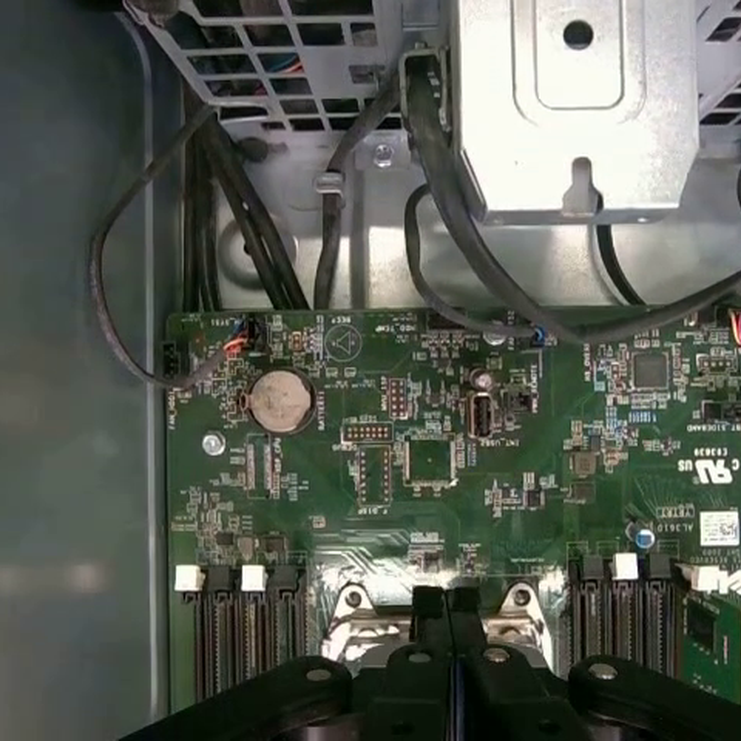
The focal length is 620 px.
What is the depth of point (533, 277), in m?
0.218
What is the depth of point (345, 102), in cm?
19.0
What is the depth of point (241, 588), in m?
0.187
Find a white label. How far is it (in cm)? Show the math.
Location: (718, 525)
Edges: (700, 528), (738, 528)
Size in the image = 738 - 700 = 38 px
Physical size ~ 1.3 cm
Distance = focal length * physical size / size in the image = 620 * 1.3 / 38 = 21.2 cm
